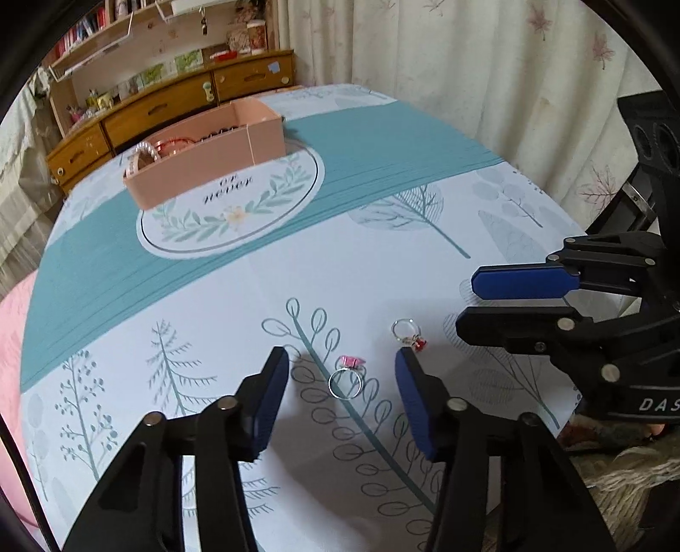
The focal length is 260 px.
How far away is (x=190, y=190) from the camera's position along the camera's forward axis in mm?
228

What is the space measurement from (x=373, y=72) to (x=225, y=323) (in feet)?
2.431

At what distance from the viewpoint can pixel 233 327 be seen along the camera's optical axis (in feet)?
0.482

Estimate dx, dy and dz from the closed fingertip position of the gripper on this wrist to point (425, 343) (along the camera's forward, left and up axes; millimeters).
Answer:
(11, -51, 3)

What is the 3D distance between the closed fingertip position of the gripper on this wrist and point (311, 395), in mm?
25

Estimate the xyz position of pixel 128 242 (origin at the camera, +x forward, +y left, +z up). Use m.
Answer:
(0.190, 0.202, 0.044)

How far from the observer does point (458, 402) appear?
7.3 cm

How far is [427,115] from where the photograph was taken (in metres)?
0.353

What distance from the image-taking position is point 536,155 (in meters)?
0.258

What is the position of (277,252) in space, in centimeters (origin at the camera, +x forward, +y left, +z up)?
(17.9, 4.3, 2.5)

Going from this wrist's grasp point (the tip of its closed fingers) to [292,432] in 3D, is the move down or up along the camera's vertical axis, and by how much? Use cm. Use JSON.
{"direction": "down", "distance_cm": 3.8}

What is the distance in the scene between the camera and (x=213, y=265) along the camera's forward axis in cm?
17.3

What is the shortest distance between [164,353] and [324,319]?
106mm

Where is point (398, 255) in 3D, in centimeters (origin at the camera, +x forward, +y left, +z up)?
(17.7, -4.2, 2.3)

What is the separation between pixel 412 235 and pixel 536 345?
0.131 m

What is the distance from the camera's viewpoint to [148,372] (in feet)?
0.418

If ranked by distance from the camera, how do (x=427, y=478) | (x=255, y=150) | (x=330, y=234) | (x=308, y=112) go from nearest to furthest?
(x=427, y=478) → (x=330, y=234) → (x=255, y=150) → (x=308, y=112)

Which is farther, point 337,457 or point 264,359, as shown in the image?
point 264,359

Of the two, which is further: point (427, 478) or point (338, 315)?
point (338, 315)

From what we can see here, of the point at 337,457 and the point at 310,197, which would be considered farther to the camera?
the point at 310,197

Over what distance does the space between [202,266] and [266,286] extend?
0.055 m

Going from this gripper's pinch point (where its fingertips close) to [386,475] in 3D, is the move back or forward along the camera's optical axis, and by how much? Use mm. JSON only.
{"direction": "back", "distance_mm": 28}

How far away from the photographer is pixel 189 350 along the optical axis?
0.138 metres

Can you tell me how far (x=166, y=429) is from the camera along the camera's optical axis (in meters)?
0.060

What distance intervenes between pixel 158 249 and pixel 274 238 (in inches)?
4.20

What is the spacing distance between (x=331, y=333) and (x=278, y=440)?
6.6 centimetres

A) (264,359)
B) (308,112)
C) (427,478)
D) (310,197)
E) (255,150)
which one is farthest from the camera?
(308,112)
